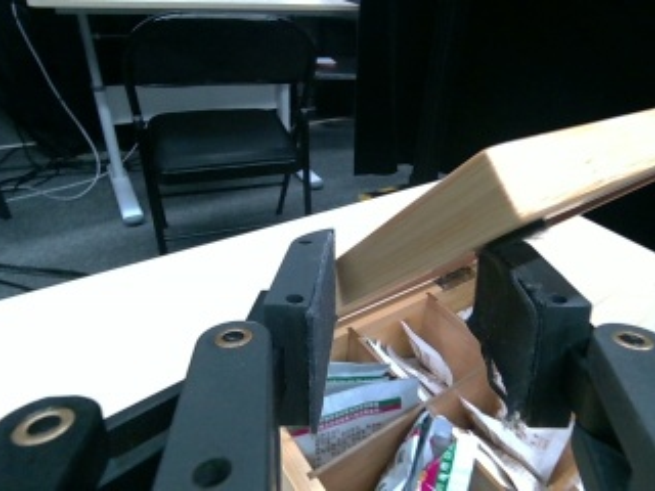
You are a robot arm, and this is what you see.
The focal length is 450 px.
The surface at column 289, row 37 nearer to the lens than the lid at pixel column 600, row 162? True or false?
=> False.
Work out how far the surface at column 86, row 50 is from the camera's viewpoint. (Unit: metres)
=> About 1.598 m.
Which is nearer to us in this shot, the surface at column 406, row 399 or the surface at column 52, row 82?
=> The surface at column 406, row 399.
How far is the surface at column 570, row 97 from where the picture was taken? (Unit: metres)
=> About 1.097 m.
